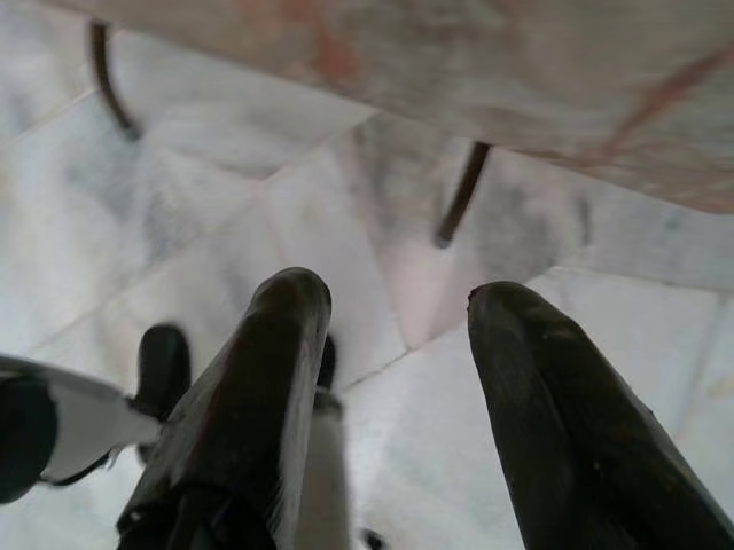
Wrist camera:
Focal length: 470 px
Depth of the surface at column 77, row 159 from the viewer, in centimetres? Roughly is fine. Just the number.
67

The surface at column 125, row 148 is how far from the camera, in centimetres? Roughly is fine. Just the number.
67

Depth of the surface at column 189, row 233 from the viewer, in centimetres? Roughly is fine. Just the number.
66

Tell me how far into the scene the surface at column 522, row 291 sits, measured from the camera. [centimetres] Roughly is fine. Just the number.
9

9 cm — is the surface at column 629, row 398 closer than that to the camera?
Yes

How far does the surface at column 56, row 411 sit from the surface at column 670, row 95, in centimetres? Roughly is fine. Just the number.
45

